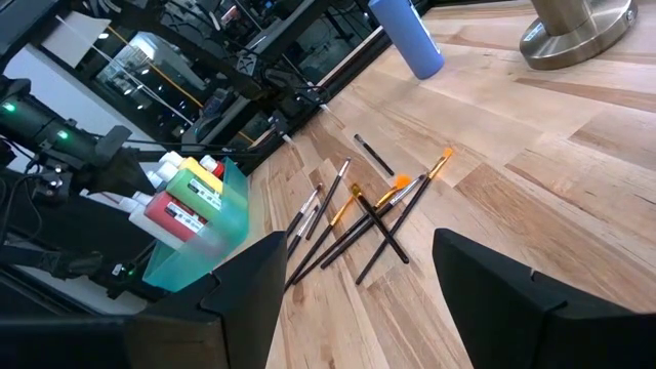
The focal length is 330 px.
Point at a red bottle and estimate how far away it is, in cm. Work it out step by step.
Location: (167, 211)
Opposite edges: (151, 200), (196, 232)
Size in pixels = √((196 - 151)² + (232 - 200)²) = 55 px
Physical size ≈ 8.0 cm
Distance = focal length · physical size / size in pixels = 330 · 8.0 / 55 = 48.0 cm
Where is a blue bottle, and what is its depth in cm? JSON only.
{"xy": [393, 14], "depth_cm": 44.7}
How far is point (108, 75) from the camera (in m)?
3.341
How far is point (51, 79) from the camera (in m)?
3.131
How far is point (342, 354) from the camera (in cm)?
27.7
